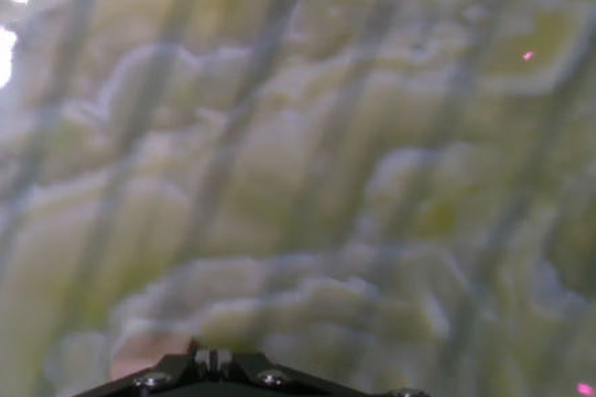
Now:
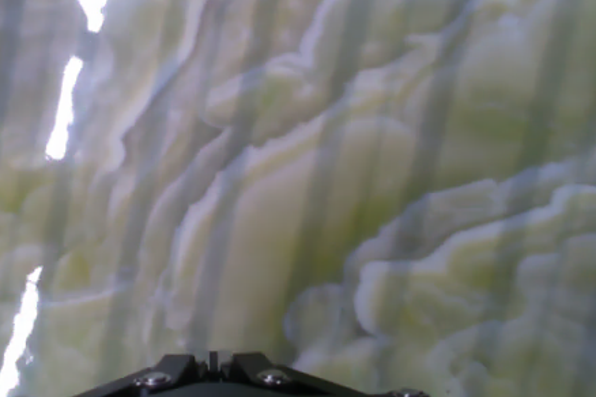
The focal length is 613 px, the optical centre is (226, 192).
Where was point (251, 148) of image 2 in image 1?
[35, 187]
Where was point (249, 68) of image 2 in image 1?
[44, 107]
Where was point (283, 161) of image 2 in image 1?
[65, 205]
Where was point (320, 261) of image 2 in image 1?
[86, 308]
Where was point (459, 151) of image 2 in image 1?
[227, 227]
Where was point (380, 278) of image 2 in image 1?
[141, 332]
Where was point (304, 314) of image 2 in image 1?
[63, 356]
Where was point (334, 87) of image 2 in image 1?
[123, 143]
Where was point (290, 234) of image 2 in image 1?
[61, 277]
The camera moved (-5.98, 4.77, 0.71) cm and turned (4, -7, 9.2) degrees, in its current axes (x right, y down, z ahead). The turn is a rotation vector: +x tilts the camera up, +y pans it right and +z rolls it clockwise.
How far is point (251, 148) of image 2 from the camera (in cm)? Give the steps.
Match in image 1: (35, 187)
Lens distortion: small
With the camera's turn undone = (35, 187) rotated by (-4, 7, -9.2) degrees = (119, 253)
Shift in x = 119 - 251 = -132 px
Pixels from centre = 119 - 226 = -107 px
Depth = (focal length * move right - pixels from centre * move ahead) / shift = (613 * (-5.98) - (-107) * 0.71) / (-132) = (-3665.74 - (-75.97)) / (-132) = -3589.77 / (-132) = 27.2 cm
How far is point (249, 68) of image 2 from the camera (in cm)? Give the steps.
Match in image 1: (44, 107)
Lens distortion: small
With the camera's turn undone = (44, 107) rotated by (-4, 7, -9.2) degrees = (116, 175)
Shift in x = 116 - 249 = -133 px
Pixels from centre = 116 - 226 = -110 px
Depth = (focal length * move right - pixels from centre * move ahead) / shift = (613 * (-5.98) - (-110) * 0.71) / (-133) = (-3665.74 - (-78.1)) / (-133) = -3587.64 / (-133) = 27.0 cm
